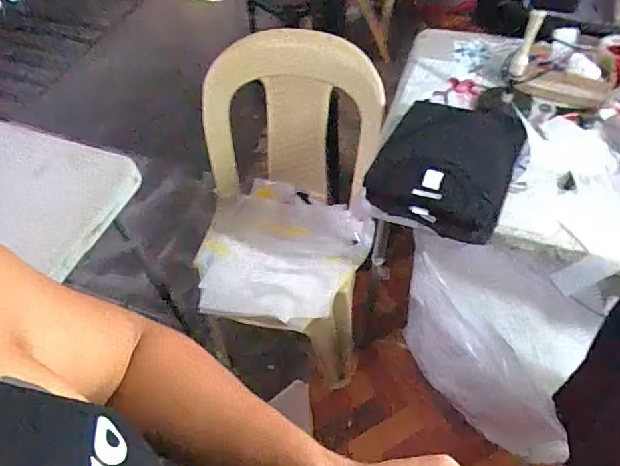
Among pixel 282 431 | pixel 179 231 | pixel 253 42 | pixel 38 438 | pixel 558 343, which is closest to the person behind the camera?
pixel 38 438

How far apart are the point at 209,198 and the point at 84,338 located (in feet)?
5.405

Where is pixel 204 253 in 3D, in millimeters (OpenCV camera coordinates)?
(-268, 52, 1202)

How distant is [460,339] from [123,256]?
80.5cm

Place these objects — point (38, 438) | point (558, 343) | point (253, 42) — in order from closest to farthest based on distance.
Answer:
point (38, 438) → point (558, 343) → point (253, 42)

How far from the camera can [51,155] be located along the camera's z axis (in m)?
0.933

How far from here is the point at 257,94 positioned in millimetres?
1275

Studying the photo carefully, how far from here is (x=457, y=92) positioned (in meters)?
1.039

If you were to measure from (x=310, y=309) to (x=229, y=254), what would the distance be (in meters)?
0.273

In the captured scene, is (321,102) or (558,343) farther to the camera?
(321,102)

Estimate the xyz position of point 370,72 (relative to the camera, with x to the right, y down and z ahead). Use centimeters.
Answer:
(14.6, -38.3, 113.2)

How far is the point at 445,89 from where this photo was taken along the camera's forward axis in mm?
1055

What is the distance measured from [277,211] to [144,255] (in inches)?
14.67

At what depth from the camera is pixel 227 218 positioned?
4.410ft

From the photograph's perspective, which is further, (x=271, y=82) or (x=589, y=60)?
(x=271, y=82)

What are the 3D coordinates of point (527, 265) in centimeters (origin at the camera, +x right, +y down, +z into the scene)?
(49.7, 7.5, 108.4)

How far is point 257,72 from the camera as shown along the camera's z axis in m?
1.199

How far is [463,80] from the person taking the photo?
1070 mm

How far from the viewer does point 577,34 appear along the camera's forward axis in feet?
3.378

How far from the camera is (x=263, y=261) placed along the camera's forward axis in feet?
3.900

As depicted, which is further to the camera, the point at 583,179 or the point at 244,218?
the point at 244,218

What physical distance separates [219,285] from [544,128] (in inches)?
30.89

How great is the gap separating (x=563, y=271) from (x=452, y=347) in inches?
13.00
